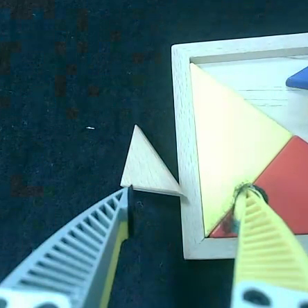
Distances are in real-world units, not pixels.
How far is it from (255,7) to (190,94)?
0.243 feet

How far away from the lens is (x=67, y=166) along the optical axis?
17.1 cm

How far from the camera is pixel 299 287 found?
82mm

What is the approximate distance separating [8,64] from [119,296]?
0.152m

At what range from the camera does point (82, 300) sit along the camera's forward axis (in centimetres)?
7.7

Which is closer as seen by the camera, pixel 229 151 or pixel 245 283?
pixel 245 283

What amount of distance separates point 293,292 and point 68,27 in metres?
0.191

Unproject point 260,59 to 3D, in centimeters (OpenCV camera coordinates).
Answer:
(6.1, -5.4, 18.2)

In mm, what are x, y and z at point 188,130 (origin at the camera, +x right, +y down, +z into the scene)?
(18, -12, 167)

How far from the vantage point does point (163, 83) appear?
0.183 meters

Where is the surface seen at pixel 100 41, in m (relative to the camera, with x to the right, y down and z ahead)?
(-0.033, -0.071, 0.196)

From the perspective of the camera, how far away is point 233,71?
180mm

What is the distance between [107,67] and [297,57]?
4.33 inches

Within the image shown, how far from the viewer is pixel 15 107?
7.33 inches

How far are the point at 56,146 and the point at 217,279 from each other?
108 millimetres

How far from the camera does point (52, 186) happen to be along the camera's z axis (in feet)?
0.551

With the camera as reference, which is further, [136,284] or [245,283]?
[136,284]

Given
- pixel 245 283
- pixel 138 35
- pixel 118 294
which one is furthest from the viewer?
pixel 138 35

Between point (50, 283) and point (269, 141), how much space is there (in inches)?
4.87

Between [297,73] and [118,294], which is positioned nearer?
[118,294]

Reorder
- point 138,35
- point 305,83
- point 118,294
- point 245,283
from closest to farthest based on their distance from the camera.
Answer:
point 245,283 → point 118,294 → point 305,83 → point 138,35

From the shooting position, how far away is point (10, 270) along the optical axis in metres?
0.156

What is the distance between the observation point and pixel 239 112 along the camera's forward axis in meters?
0.169
